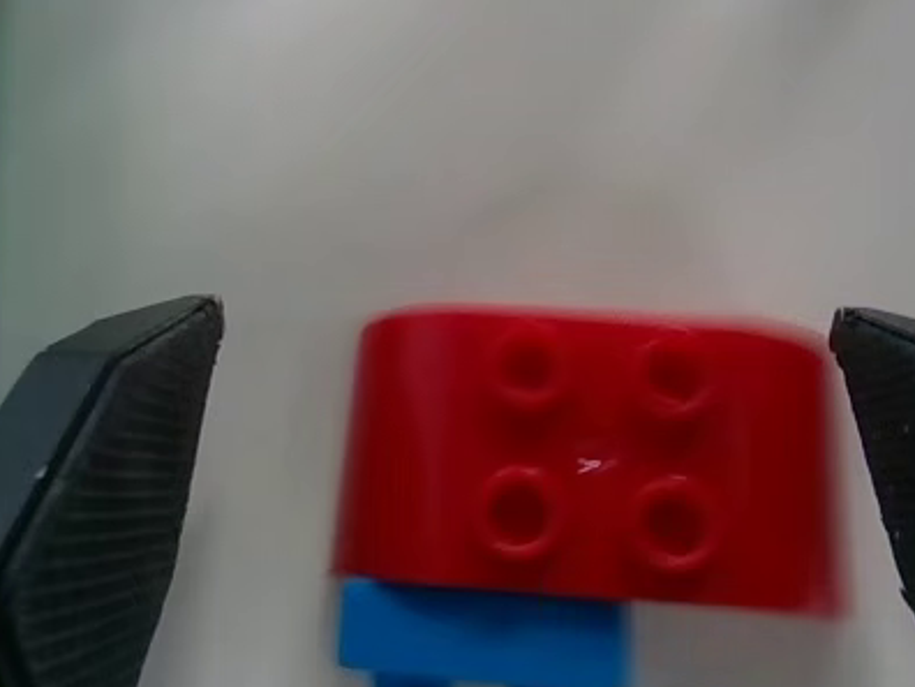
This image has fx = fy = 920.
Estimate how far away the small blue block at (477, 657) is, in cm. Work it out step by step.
Physical size ≈ 3.2 cm
Opposite edges: (339, 644), (628, 672)
Size in the image = sqrt((628 - 339)^2 + (672 - 644)^2) = 290 px
Distance = focal length * physical size / size in the image = 920 * 3.2 / 290 = 10.2 cm
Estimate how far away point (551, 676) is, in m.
0.10
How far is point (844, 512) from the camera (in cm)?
10.8
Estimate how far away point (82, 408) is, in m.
0.07
